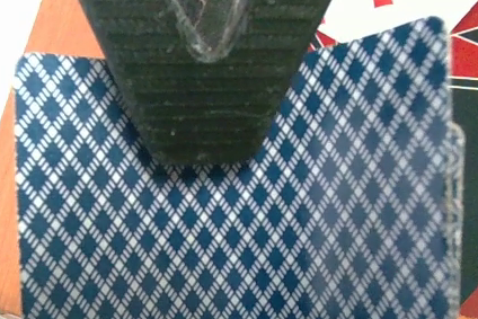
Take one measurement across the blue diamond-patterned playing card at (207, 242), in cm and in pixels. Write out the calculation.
Real size ≈ 5.4 cm
Opposite edges: (20, 245), (459, 240)
Apparent size = √((459 - 20)² + (245 - 240)²) = 439 px
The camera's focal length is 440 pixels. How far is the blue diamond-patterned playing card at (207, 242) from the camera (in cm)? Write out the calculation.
Distance from the camera = focal length · real size / apparent size = 440 · 5.4 / 439 = 5.4 cm
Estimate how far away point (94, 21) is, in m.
0.050
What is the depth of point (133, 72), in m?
0.052
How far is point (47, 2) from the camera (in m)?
0.460
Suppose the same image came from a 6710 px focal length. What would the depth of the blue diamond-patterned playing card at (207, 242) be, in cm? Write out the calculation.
Distance from the camera = focal length · real size / apparent size = 6710 · 5.4 / 439 = 82.5 cm
